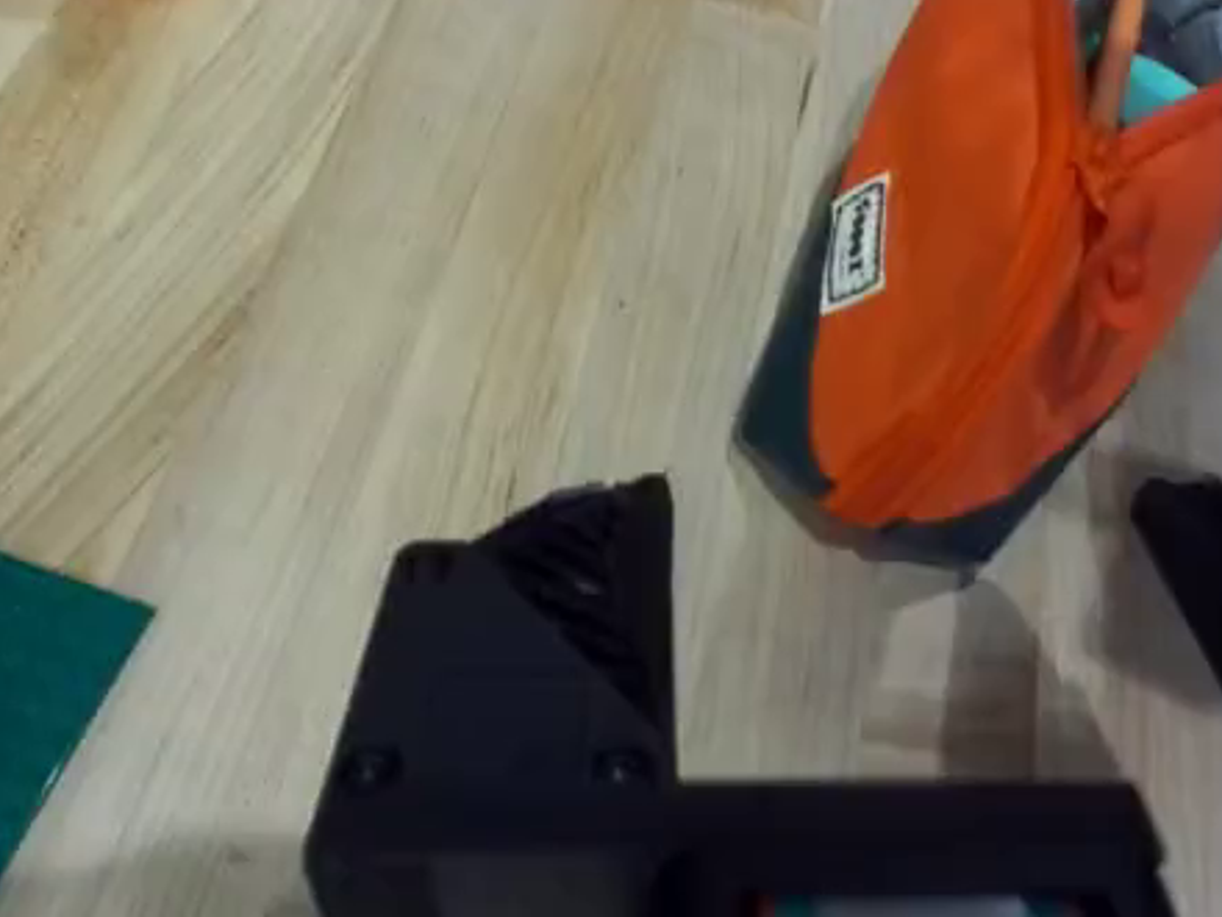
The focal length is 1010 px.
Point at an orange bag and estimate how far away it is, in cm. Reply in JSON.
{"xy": [1028, 226], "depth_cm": 21.4}
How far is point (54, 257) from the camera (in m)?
0.27
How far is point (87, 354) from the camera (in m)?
0.26
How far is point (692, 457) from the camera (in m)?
0.28
